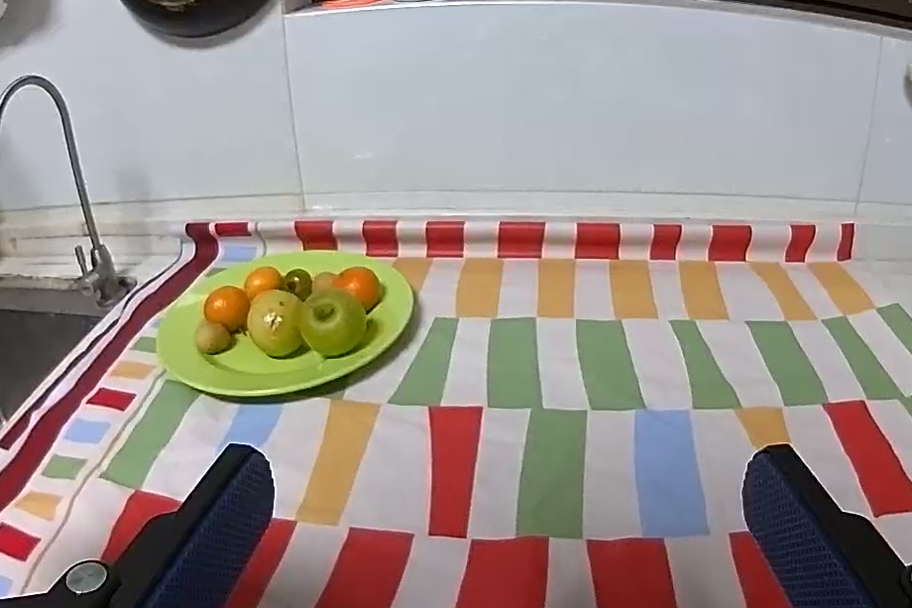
The physical width of the green apple comes out to 5.0 cm.
The range from the camera to the lime green plate is 46.3 cm.
From where the picture was taken, the yellowish pear-like fruit is about 43.1 cm away.
